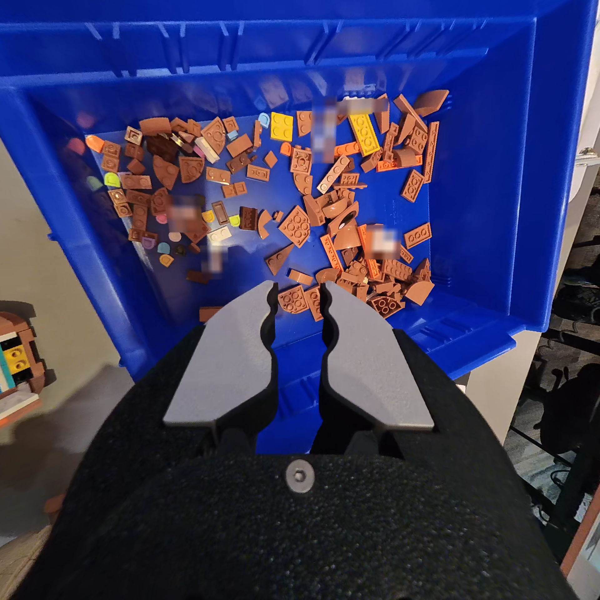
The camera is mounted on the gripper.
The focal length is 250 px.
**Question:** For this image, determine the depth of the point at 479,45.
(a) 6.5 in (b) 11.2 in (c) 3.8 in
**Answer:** (a) 6.5 in

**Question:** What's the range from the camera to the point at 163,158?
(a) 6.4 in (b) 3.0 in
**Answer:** (a) 6.4 in

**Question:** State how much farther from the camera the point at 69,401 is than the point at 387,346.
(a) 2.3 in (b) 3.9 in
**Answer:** (b) 3.9 in

